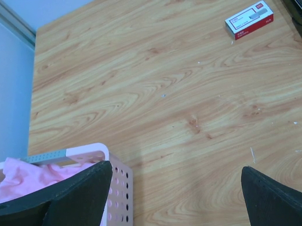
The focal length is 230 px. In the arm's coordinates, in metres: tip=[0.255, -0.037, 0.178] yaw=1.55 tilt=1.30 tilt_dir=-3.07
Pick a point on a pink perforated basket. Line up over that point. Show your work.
Pink perforated basket: at (119, 214)
Spot straight below the gripper: (216, 204)
Gap right in the image ≈ -0.113 m
Gap up in the image ≈ -0.017 m
Image right, in the arm's axes = (cos(yaw), sin(yaw)) = (cos(1.55), sin(1.55)) = (0.021, 1.000)
Image up, in the arm's axes = (-sin(yaw), cos(yaw)) = (-1.000, 0.021)
Move = gap right × image right + gap up × image up = -0.113 × (0.021, 1.000) + (-0.017) × (-1.000, 0.021) = (0.015, -0.113) m
Goal = tip + move = (0.255, -0.037) + (0.015, -0.113) = (0.270, -0.150) m
Length of the move = √(0.015² + (-0.113)²) = 0.114 m
Lined up already (within 0.02 m)? 0.114 ≥ 0.02, so no
